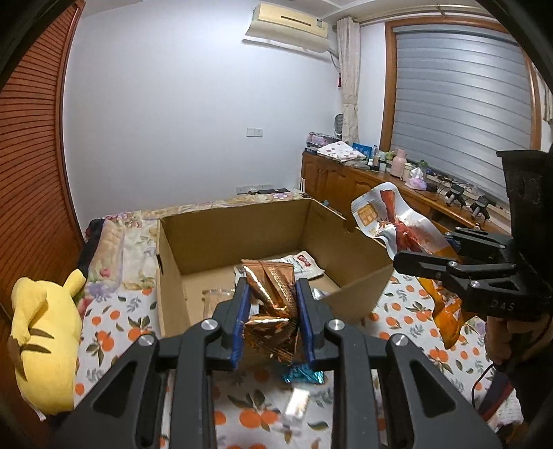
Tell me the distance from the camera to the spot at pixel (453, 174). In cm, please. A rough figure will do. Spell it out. One hundred twenty-one centimetres
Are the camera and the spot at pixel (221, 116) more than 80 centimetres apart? Yes
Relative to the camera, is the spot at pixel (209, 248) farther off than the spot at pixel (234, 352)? Yes
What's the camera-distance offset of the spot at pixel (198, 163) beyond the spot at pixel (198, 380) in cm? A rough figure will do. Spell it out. One hundred eighty-one centimetres
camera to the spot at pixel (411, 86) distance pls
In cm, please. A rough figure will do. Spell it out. One hundred thirty centimetres
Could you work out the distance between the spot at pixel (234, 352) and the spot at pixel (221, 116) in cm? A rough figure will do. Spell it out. Two hundred four centimetres
